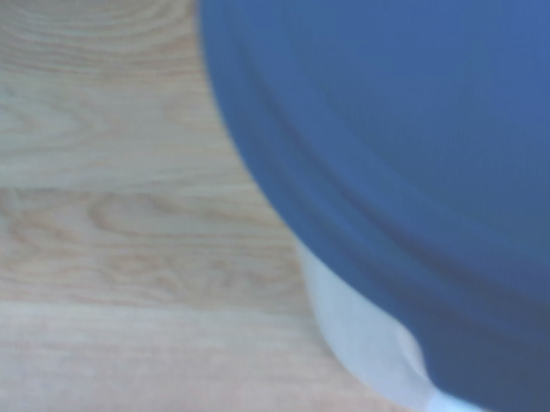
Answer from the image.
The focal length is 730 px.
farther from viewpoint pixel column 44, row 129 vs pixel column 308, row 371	Pixel column 44, row 129
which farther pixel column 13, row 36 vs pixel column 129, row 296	Pixel column 13, row 36
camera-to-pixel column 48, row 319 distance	28 cm
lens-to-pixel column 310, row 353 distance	27 cm
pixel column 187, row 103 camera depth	30 cm
